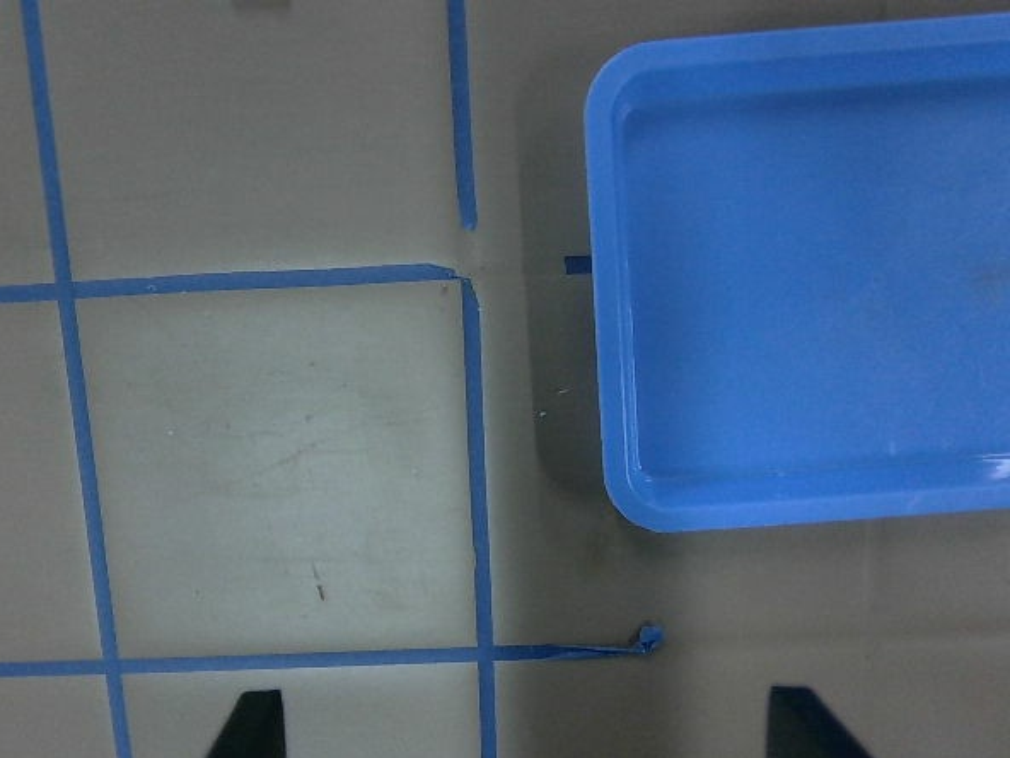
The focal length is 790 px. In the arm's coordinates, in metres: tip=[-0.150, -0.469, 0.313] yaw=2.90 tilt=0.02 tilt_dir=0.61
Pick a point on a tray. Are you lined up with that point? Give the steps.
Tray: pixel (799, 188)
Where the gripper would land: (499, 440)
Gap right in the image ~ 0.174 m
Gap up in the image ~ 0.144 m
Image right, in the arm's axes = (cos(yaw), sin(yaw)) = (cos(2.90), sin(2.90)) = (-0.971, 0.239)
Image up, in the arm's axes = (-sin(yaw), cos(yaw)) = (-0.239, -0.971)
Move = gap right * image right + gap up * image up = 0.174 * (-0.971, 0.239) + 0.144 * (-0.239, -0.971) = (-0.203, -0.098) m
New position = tip + move = (-0.150, -0.469) + (-0.203, -0.098) = (-0.353, -0.567) m
Length of the move = sqrt((-0.203)**2 + (-0.098)**2) = 0.225 m
Lined up (within 0.02 m)? 0.225 >= 0.02, so no
